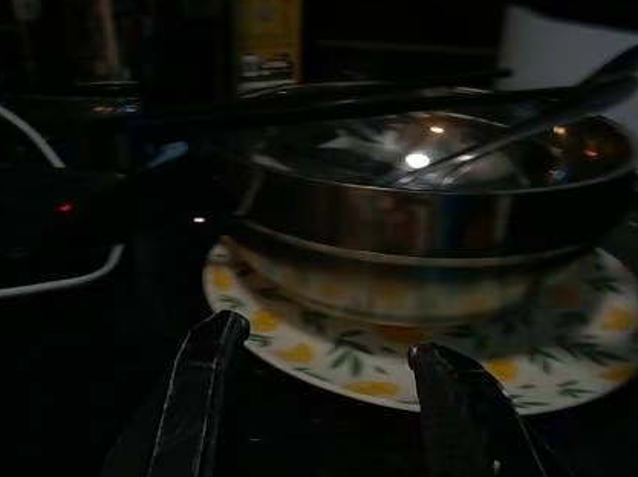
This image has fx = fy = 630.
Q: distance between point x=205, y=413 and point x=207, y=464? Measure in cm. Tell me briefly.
About 0.8 cm apart.
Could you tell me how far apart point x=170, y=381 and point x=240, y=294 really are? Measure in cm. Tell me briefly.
Just about 16.3 cm.
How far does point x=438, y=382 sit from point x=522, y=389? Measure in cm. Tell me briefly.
Around 11.6 cm.
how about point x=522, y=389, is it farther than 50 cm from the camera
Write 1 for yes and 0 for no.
0
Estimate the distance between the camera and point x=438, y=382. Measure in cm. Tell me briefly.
Close to 9.7 cm.
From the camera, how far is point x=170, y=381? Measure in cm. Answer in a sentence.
The camera is 8.2 cm from point x=170, y=381.
